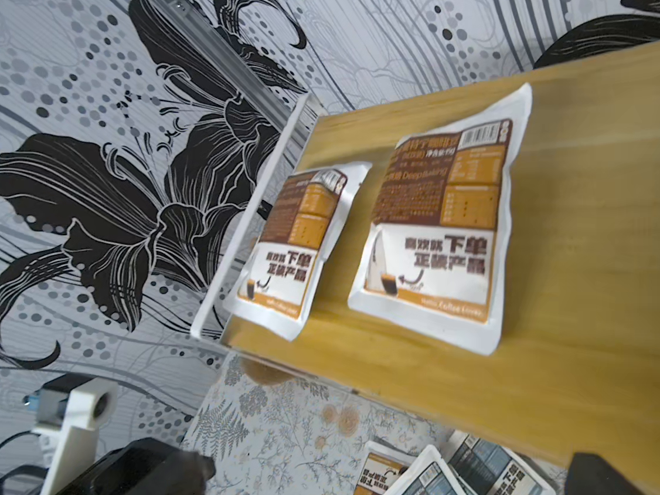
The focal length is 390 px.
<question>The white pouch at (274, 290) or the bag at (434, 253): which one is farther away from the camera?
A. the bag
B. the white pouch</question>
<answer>B. the white pouch</answer>
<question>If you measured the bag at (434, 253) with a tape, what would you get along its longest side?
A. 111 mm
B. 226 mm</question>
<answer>A. 111 mm</answer>
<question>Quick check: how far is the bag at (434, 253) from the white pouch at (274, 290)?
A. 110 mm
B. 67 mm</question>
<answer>A. 110 mm</answer>
